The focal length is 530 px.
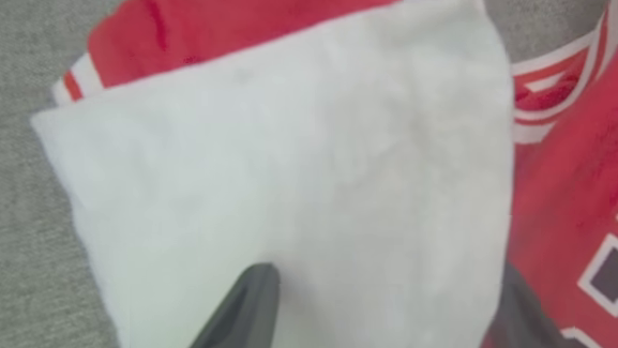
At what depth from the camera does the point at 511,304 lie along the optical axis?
8.4 centimetres

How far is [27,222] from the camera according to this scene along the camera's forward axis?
5.60 inches

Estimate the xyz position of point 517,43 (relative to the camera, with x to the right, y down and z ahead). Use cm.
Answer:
(6.4, -4.1, 15.9)

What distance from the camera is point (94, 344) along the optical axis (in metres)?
0.131

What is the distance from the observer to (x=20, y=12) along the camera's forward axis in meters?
0.165

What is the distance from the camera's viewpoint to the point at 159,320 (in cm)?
12.3

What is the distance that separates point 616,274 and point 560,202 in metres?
0.020

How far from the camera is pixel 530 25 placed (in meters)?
0.161

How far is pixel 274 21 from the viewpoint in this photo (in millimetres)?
120

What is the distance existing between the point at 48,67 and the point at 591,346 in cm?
15.5

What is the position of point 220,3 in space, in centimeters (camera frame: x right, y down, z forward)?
(-1.9, -3.7, 12.5)

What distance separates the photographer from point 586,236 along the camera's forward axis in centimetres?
10.3

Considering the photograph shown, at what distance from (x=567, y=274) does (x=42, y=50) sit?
0.488 feet

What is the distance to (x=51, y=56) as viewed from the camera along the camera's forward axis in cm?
15.9

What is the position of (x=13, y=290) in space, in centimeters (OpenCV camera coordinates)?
(-7.1, 2.9, 13.6)

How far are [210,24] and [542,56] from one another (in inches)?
3.87

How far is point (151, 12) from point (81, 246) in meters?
0.059
